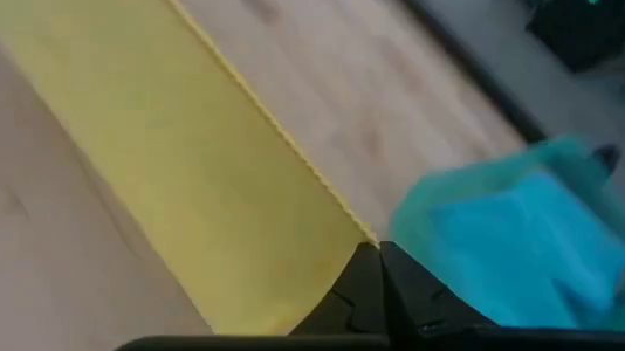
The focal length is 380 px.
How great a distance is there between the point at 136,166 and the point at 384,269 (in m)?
0.120

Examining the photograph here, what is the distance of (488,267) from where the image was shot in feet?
1.023

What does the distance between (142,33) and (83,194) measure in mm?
161

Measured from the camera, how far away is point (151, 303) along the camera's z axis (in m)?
0.259

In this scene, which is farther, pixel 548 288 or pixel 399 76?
pixel 399 76

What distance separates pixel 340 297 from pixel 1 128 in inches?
12.62

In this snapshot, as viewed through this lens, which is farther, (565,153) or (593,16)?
(593,16)

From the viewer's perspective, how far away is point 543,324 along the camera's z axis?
0.967ft

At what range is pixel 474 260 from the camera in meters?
0.313

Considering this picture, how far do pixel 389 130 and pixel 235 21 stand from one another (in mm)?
201

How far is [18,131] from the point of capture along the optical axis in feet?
0.948

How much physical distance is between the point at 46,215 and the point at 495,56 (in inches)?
98.08

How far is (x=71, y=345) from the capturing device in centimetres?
23.4

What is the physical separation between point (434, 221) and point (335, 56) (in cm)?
22.3

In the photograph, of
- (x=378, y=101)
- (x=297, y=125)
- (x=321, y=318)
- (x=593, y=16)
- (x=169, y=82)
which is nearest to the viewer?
(x=321, y=318)

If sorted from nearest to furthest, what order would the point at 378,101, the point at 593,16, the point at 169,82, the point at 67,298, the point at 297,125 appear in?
the point at 169,82, the point at 67,298, the point at 297,125, the point at 378,101, the point at 593,16

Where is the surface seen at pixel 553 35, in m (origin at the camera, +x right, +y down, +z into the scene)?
(1.639, -0.953, 2.504)

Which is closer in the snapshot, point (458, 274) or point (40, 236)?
point (40, 236)

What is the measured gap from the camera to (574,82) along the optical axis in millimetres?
2404

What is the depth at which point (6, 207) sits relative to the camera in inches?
10.30

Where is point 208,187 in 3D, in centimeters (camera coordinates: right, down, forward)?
(-4.2, 0.5, 15.7)

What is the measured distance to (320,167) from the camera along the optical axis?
356 mm

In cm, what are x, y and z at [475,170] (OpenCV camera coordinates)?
(16.5, -0.5, 37.2)
